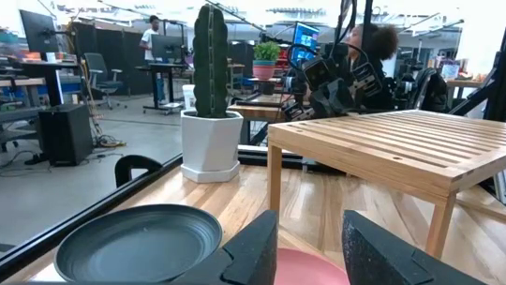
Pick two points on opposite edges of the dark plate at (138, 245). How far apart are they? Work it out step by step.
Actual size ≈ 19.3 cm
Edge pixels: (61, 243), (219, 243)
Size in the image = 219 − 61 = 158 px
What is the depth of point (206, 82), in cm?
61.6
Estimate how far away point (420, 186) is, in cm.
27.2
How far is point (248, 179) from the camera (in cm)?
70.2
